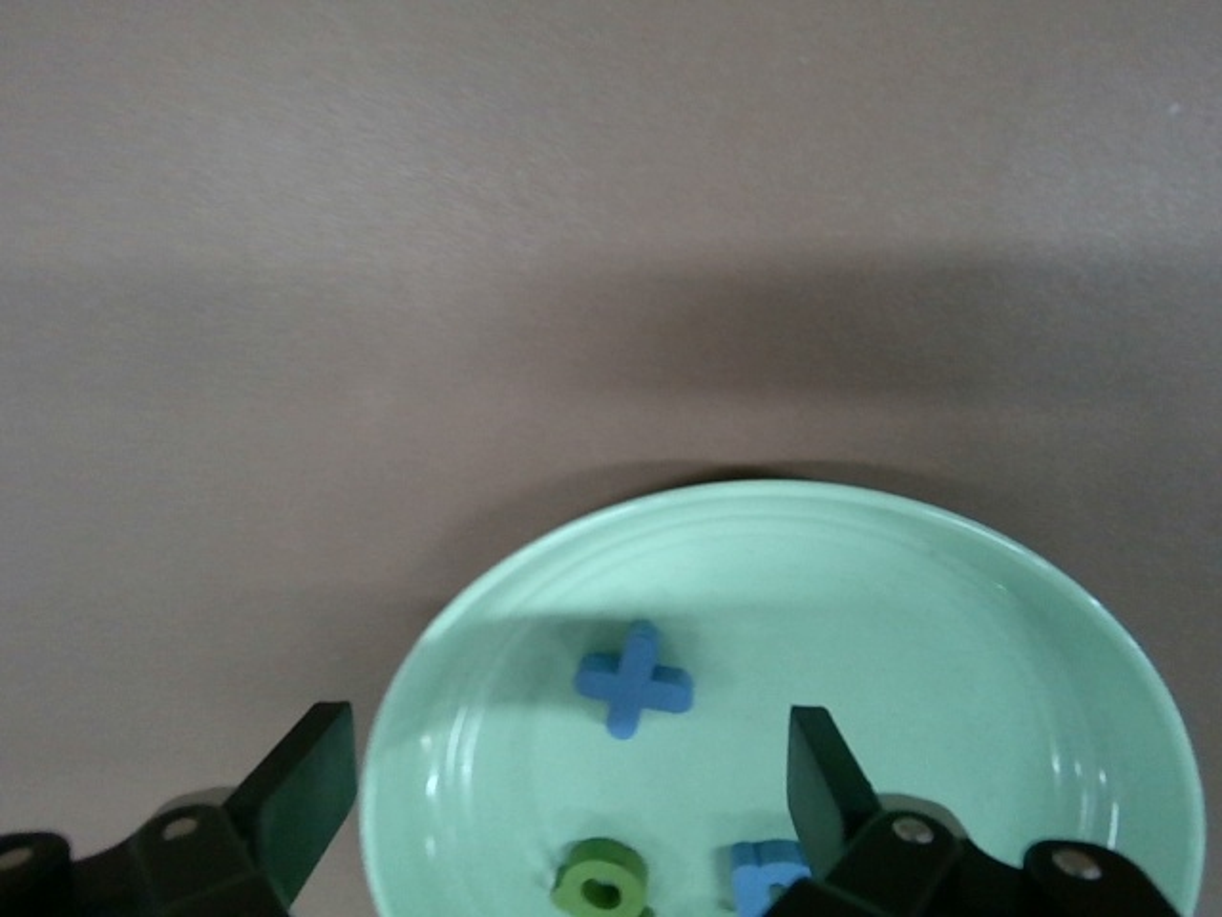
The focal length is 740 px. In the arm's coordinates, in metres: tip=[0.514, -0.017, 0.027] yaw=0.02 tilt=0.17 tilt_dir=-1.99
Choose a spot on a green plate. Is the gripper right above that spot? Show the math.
Green plate: pixel (986, 692)
Where the gripper would land: (582, 691)
Gap right in the image ≈ 0.102 m
Gap up in the image ≈ -0.002 m
Image right, in the arm's axes = (cos(yaw), sin(yaw)) = (cos(0.02), sin(0.02)) = (1.000, 0.020)
Image up, in the arm's axes = (-sin(yaw), cos(yaw)) = (-0.020, 1.000)
Move = gap right × image right + gap up × image up = 0.102 × (1.000, 0.020) + (-0.002) × (-0.020, 1.000) = (0.102, 0.000) m
Target = tip + move = (0.514, -0.017) + (0.102, 0.000) = (0.616, -0.017) m
Distance to move = √(0.102² + 0.000²) = 0.102 m
Lined up (within 0.02 m)? 0.102 ≥ 0.02, so no
